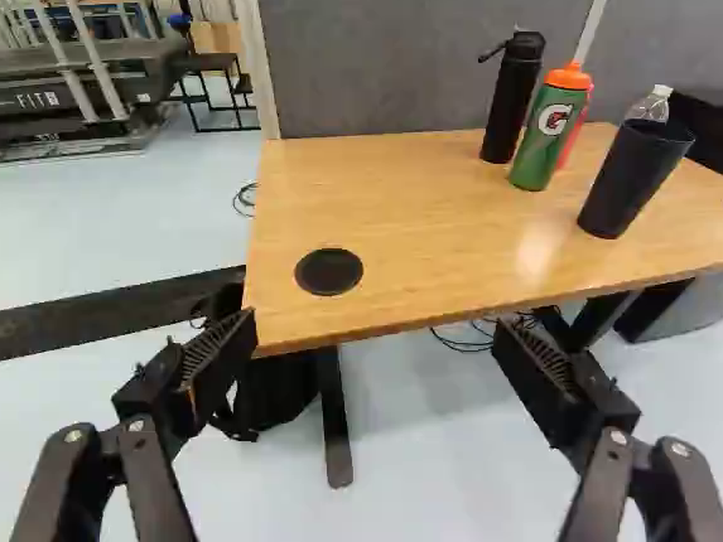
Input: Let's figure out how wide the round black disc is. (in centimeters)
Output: approximately 9.3 cm
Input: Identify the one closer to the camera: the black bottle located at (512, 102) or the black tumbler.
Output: the black tumbler
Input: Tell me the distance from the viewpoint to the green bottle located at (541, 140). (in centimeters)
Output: approximately 54.6 cm
